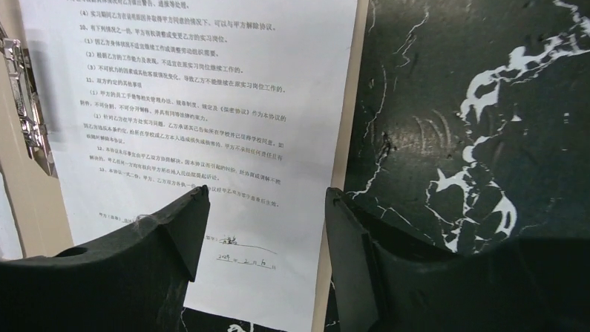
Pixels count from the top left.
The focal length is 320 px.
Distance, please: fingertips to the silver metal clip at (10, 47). 7.2 in
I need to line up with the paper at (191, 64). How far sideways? Left: 1.8 in
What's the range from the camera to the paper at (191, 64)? 7.6 in
